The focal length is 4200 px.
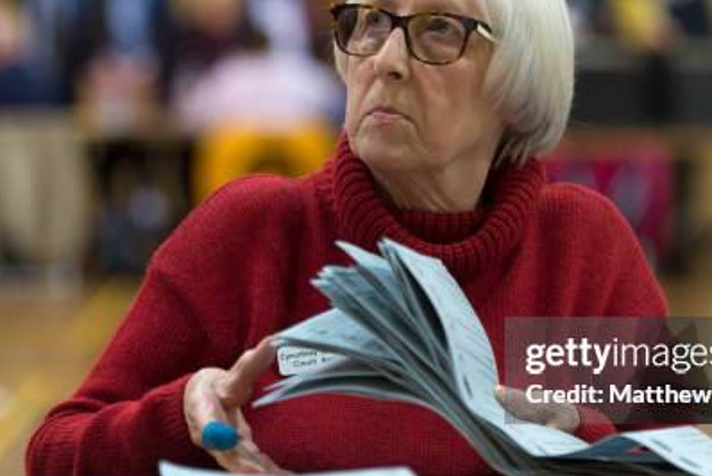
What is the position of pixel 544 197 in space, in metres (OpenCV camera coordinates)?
(0.23, -0.05, 5.13)

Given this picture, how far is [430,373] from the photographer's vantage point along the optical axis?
12.8 feet

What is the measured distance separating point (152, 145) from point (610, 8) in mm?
3470

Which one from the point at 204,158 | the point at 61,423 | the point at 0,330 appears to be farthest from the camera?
the point at 204,158

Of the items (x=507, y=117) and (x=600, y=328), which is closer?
(x=600, y=328)

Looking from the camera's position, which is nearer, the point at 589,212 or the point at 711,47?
the point at 589,212

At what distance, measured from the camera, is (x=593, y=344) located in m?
4.04

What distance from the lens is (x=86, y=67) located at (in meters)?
25.4

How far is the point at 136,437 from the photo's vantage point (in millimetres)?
4569

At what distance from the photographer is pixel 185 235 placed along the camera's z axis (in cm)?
496

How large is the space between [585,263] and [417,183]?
0.77ft

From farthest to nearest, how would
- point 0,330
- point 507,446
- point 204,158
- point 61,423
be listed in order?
point 204,158, point 0,330, point 61,423, point 507,446

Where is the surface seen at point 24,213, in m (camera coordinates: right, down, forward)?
(-1.77, -0.13, 22.37)

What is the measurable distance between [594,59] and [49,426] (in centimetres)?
1875

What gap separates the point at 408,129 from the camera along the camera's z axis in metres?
4.86

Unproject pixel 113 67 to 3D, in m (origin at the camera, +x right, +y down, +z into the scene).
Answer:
(-1.41, -0.99, 24.36)

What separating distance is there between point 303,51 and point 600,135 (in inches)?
107

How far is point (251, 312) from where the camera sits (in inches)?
193

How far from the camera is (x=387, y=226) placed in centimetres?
485

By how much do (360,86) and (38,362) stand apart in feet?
37.1

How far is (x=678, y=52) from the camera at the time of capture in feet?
79.1

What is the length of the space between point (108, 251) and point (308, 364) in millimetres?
18605

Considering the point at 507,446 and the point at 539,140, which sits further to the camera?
the point at 539,140
